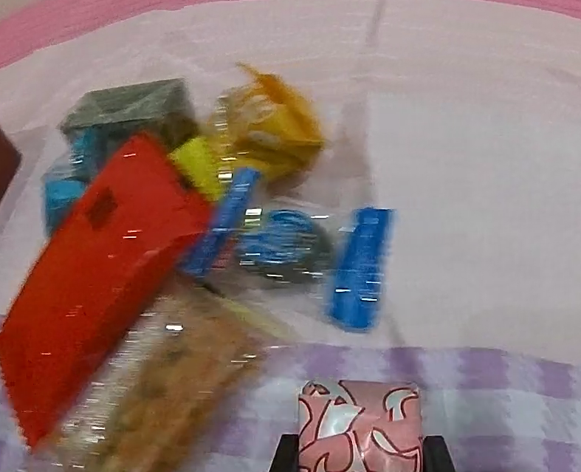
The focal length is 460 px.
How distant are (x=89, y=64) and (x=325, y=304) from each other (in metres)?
0.23

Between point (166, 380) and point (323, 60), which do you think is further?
point (323, 60)

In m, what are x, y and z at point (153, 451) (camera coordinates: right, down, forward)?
(-0.038, 0.054, 0.107)

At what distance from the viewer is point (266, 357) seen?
0.13m

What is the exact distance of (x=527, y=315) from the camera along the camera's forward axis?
123 mm

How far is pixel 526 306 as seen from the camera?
124mm

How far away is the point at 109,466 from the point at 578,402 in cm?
13.4

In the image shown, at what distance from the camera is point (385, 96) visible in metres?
0.19

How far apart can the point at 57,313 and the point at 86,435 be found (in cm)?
3.8

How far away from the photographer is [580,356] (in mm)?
112

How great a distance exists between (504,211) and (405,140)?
0.05 m

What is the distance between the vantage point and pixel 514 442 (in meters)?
0.10

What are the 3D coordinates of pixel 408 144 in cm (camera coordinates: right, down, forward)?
(4.4, -3.6, 16.9)

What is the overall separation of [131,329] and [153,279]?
1.6 cm

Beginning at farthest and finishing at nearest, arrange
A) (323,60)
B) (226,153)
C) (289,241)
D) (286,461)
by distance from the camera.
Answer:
(323,60) → (226,153) → (289,241) → (286,461)

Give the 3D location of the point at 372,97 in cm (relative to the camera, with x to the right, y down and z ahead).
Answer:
(3.3, -6.0, 18.8)

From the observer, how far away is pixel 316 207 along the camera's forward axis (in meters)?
0.16

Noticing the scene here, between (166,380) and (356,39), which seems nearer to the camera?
(166,380)

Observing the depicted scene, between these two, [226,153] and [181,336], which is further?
[226,153]

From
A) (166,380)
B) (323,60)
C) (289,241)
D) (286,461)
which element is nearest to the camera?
(286,461)

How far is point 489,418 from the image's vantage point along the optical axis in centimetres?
10.8

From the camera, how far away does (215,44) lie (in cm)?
23.9

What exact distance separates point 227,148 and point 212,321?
0.06m
